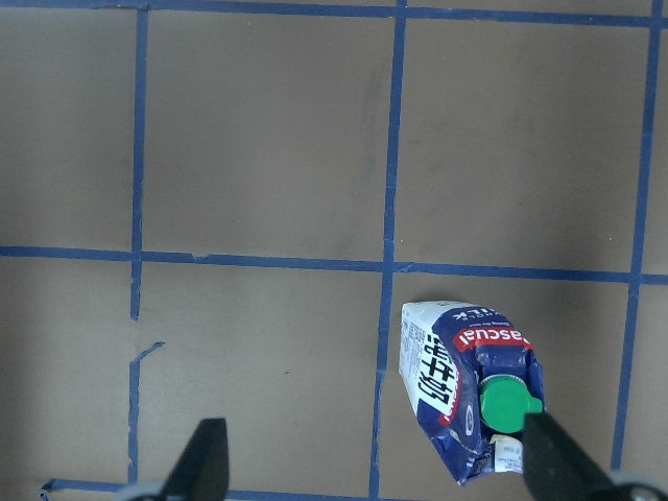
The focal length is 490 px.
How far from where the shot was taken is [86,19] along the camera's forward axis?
0.454 m

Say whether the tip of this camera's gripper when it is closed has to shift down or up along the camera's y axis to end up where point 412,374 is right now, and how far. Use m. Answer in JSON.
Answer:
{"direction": "down", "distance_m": 0.042}

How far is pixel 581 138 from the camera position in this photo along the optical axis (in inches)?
17.84

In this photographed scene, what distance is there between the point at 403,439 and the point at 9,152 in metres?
0.475

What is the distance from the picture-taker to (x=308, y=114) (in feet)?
1.500

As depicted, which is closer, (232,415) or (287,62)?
(287,62)

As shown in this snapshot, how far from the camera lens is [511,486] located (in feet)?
1.583

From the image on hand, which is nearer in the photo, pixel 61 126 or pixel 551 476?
pixel 551 476

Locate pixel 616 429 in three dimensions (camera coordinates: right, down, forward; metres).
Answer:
(0.276, 0.176, 0.475)

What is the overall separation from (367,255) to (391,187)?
0.225 ft

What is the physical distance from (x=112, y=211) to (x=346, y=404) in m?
0.296

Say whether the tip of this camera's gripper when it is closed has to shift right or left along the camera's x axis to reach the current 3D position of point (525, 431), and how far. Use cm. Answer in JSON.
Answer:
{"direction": "right", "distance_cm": 4.4}

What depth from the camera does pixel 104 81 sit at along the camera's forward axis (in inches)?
18.08

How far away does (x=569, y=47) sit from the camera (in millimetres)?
446

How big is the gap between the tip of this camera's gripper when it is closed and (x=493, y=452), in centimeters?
15.8

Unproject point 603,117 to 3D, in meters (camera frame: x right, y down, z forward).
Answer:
(0.249, -0.124, 0.451)

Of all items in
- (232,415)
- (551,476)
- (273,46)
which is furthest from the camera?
(232,415)

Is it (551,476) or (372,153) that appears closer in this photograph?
(551,476)

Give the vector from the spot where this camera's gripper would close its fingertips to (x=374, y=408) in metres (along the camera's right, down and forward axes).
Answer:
(0.026, 0.098, 0.319)

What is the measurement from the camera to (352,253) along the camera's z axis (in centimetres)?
46.7

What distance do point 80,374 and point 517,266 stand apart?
0.442 m

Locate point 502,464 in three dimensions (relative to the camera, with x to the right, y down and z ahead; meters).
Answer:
(0.095, 0.122, 0.276)

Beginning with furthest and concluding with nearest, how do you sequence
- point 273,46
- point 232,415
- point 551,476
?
point 232,415 → point 273,46 → point 551,476

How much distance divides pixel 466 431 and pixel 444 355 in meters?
0.063

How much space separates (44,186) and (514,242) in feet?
1.494

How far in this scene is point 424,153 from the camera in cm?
45.8

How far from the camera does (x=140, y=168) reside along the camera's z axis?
0.466 m
